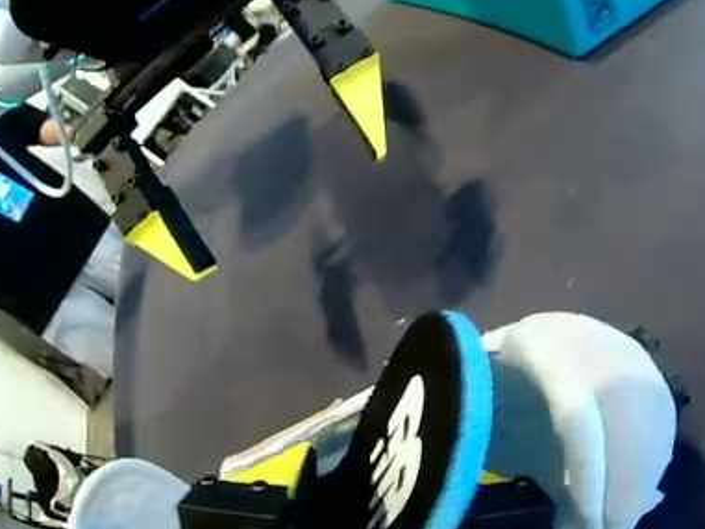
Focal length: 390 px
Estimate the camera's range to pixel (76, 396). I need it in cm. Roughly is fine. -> 239 centimetres
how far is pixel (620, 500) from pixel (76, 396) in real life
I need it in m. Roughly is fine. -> 3.38 metres
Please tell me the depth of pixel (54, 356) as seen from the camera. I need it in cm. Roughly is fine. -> 223 centimetres
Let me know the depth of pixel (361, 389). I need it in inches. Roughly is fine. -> 9 inches
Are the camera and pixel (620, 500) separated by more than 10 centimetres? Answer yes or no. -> No
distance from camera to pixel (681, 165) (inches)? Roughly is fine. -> 6 inches
